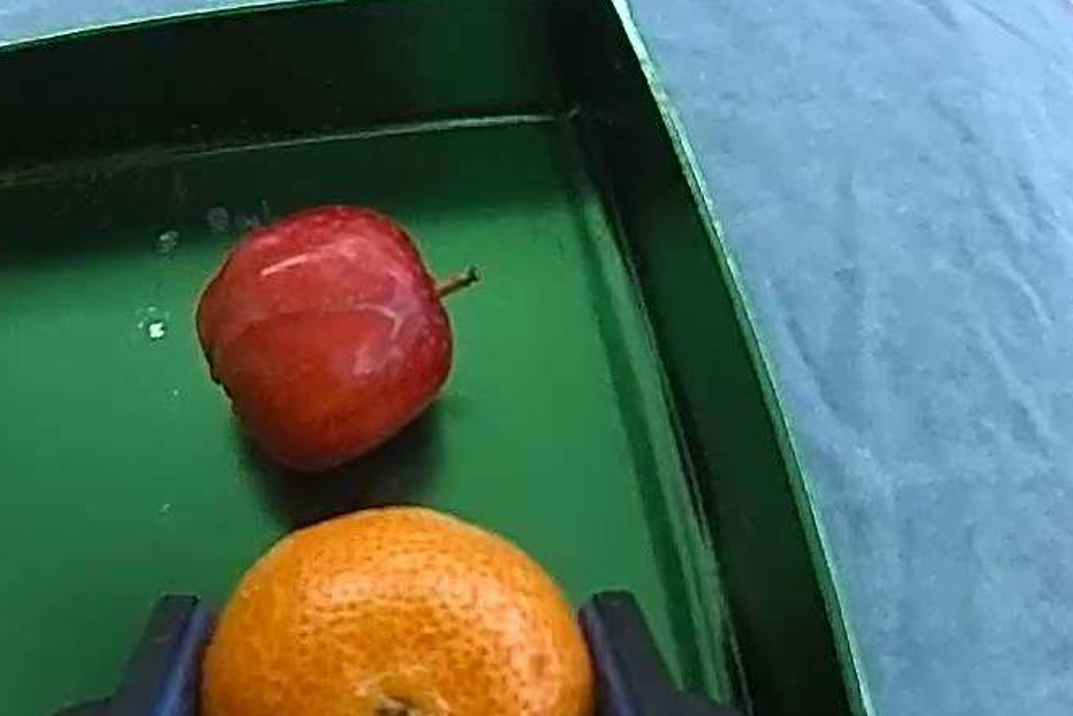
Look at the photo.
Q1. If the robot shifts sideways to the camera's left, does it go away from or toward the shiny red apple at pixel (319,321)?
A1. toward

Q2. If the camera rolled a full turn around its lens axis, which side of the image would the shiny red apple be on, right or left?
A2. left

